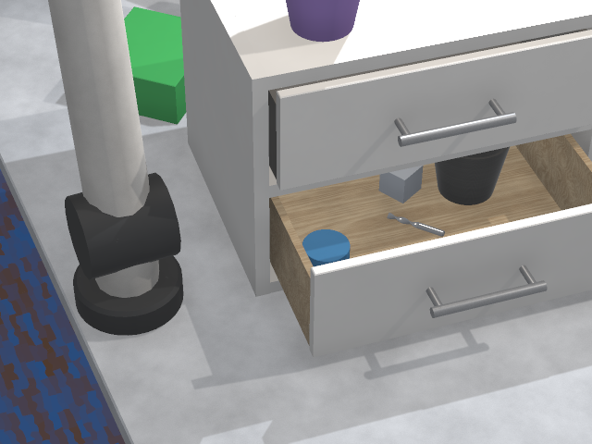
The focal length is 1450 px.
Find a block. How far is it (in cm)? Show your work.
Location: (401, 183)
Endpoints: (379, 191), (421, 182)
Size in the image = sqrt((421 - 379)**2 + (191 - 182)**2) = 43 px
True size ~ 4.8 cm
Distance from the camera = focal length * true size / size in the image = 1450 * 4.8 / 43 = 161.9 cm
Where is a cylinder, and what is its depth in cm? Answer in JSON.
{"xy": [326, 247], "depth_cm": 152.9}
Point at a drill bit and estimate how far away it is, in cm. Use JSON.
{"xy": [418, 225], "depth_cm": 158.5}
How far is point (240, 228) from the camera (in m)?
1.538
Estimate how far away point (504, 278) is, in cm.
146.5
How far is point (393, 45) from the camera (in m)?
1.390
